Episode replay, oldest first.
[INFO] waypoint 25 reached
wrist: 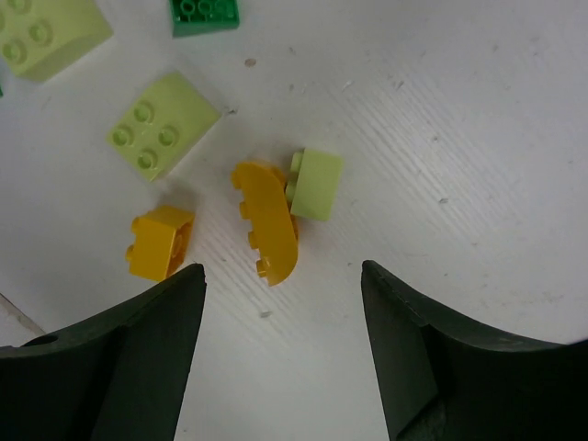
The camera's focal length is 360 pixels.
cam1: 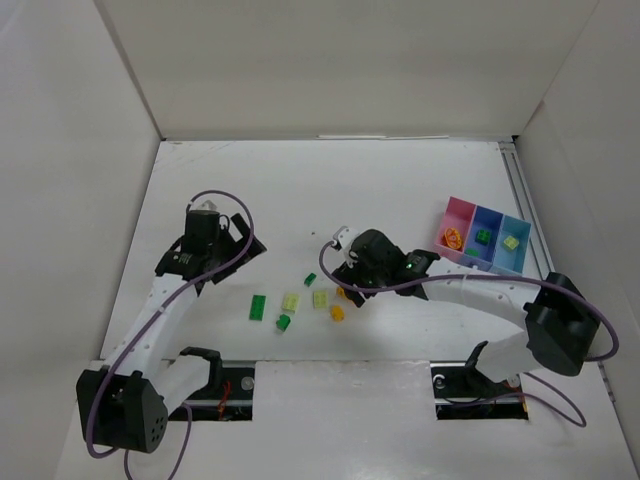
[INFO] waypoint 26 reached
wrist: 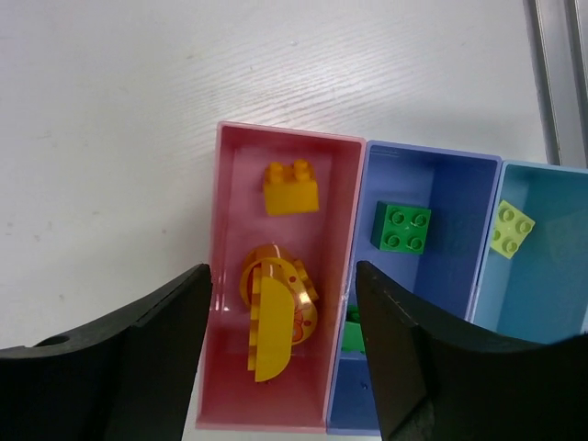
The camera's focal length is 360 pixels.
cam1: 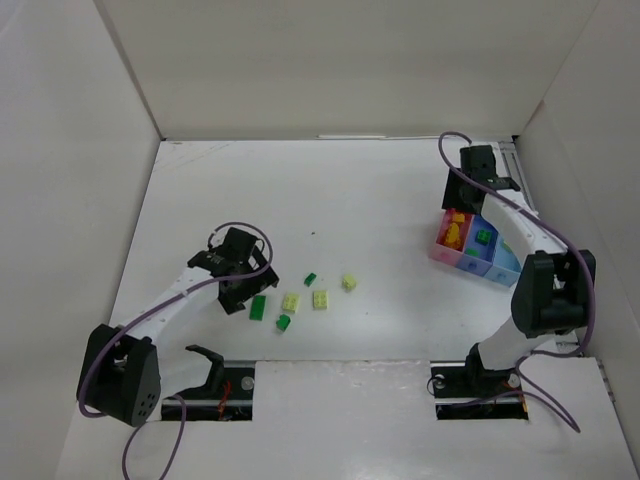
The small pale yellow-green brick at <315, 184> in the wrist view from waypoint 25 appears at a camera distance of 0.172 metres.
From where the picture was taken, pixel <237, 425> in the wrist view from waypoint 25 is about 0.243 metres away.
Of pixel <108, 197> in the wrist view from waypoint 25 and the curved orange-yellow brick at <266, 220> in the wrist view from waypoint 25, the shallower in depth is the curved orange-yellow brick at <266, 220> in the wrist view from waypoint 25.
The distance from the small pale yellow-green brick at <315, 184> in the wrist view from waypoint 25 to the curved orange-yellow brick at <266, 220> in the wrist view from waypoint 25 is 0.030 metres.
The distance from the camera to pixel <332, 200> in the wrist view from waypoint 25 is 0.174 metres.
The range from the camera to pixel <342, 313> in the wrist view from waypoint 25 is 0.222 metres.
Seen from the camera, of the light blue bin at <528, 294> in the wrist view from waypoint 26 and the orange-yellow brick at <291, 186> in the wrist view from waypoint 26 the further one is the light blue bin.
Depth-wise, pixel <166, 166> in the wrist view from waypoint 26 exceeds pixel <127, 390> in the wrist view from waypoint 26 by 0.170 metres.
